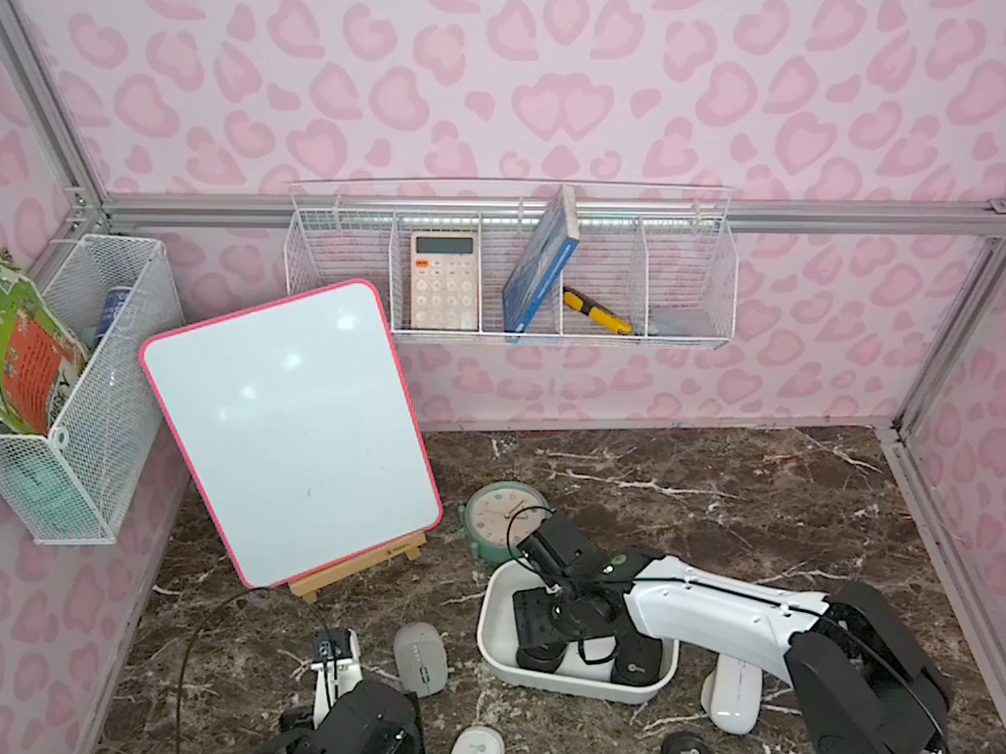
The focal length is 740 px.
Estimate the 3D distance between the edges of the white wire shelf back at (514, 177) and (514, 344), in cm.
21.7
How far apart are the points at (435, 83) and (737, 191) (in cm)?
40.8
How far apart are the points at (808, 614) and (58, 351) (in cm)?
80.9
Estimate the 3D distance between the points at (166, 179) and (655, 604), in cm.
81.4
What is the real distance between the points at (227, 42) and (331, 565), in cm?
63.2
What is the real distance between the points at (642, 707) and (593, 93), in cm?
74.5
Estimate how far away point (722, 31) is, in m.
0.833
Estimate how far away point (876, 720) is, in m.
0.511
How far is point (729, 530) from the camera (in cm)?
109.8
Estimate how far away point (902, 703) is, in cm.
52.8
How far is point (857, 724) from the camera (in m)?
0.504
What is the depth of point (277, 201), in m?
0.941
